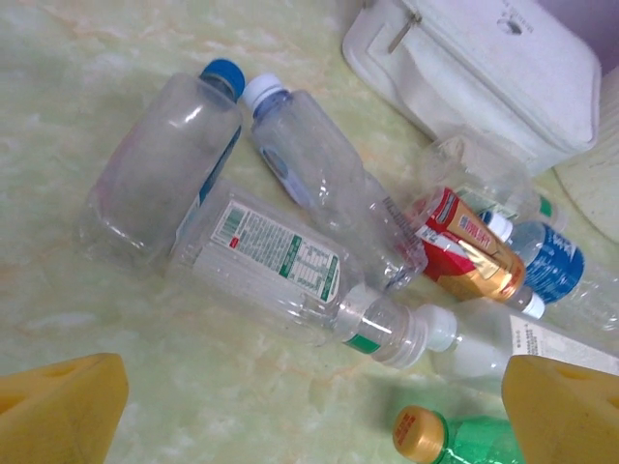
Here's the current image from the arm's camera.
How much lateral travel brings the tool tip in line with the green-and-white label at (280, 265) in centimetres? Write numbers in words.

Left two centimetres.

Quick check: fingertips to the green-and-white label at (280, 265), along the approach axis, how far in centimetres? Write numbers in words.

Ten centimetres.

